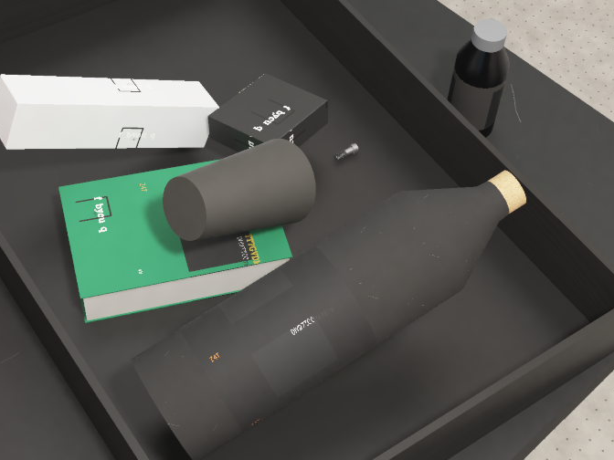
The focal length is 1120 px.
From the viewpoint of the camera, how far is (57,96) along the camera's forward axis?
910 mm

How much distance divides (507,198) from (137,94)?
33.5 cm

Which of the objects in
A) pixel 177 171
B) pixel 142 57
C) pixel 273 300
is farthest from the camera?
pixel 142 57

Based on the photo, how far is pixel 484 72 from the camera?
3.280 ft

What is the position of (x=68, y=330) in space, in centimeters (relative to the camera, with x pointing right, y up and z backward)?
(-19.2, -8.2, -91.0)

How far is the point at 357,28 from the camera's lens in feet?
3.48

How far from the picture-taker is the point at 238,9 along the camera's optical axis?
1.16 metres

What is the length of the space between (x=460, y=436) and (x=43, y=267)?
1.233 ft

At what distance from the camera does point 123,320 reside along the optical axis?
91.8 cm

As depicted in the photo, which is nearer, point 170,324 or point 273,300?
point 273,300

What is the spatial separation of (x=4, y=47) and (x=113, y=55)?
0.350 ft

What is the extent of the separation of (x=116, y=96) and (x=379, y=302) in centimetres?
31.0

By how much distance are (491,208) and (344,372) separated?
0.603 ft

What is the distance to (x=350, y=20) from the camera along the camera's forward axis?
106.7cm

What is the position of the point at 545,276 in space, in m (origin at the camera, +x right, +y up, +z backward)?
(0.208, -0.040, -0.969)

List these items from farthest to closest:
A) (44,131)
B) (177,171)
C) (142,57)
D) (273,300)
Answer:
(142,57)
(177,171)
(44,131)
(273,300)

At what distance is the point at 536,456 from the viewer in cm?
170.4

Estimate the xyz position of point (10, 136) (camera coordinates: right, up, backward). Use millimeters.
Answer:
(-236, 75, -898)

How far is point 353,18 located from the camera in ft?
3.48

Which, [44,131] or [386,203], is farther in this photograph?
[44,131]

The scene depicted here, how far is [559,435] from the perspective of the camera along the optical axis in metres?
1.73

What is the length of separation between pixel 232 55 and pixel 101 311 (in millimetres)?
331

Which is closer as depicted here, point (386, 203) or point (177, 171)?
point (386, 203)
